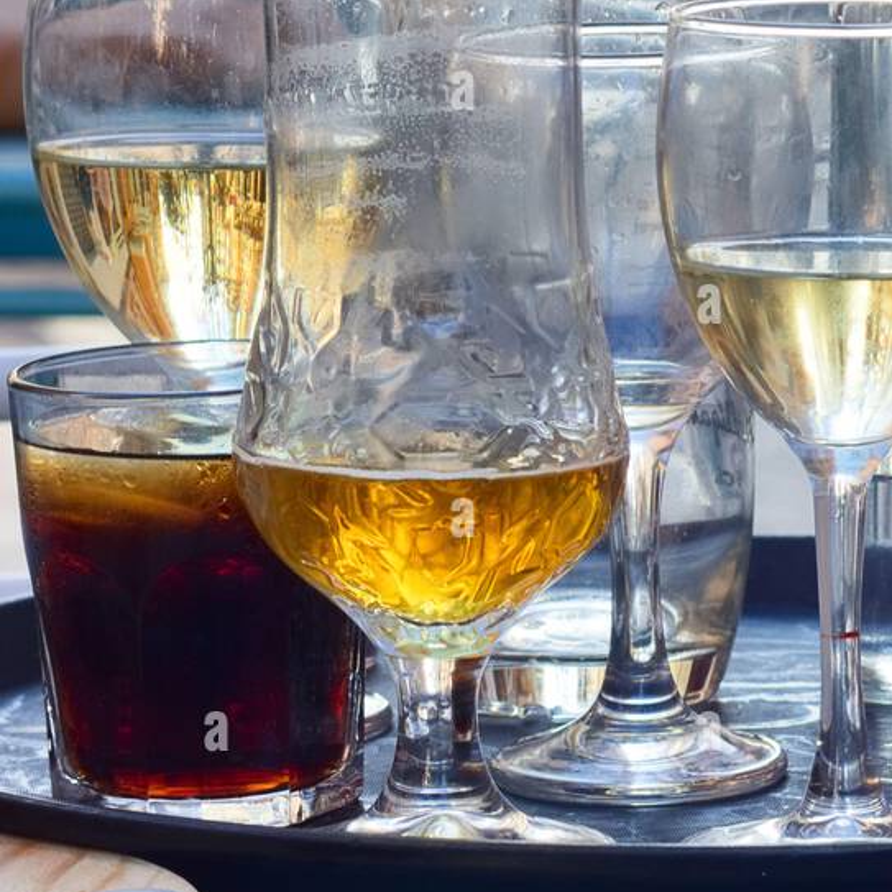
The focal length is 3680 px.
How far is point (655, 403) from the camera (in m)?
1.247
